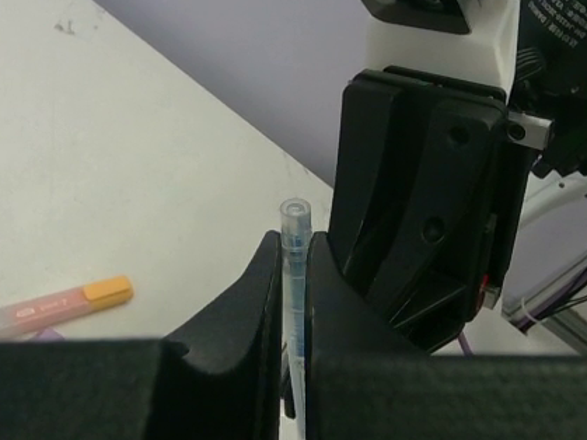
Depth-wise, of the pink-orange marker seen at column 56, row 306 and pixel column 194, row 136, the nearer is the pink-orange marker seen at column 56, row 306.
